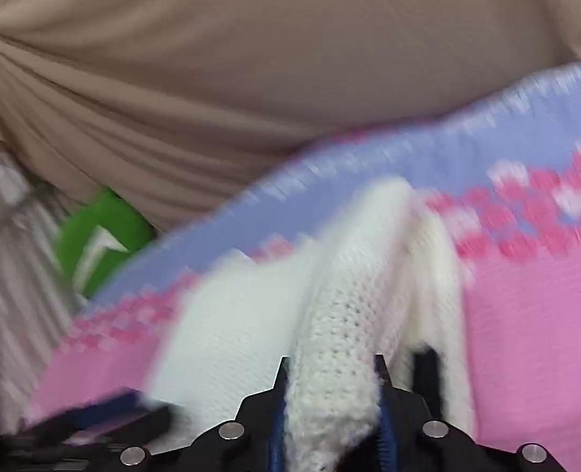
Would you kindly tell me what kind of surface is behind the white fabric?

It is a surface covered with a patterned pink and blue cloth.

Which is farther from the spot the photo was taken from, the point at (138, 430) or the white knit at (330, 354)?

the point at (138, 430)

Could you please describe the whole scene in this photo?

A dark gripper at the bottom of the view is in front of a bunched-up piece of white, knitted-looking fabric. Behind it is a blurry pink and blue cloth with a pattern of pink and pale shapes. Farther back there are beige-brown folds of material and a green object with a white mark on the left.

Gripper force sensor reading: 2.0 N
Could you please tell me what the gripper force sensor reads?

The gripper force sensor reads 2.0 N.

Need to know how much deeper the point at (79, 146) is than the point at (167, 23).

about 0.289 m

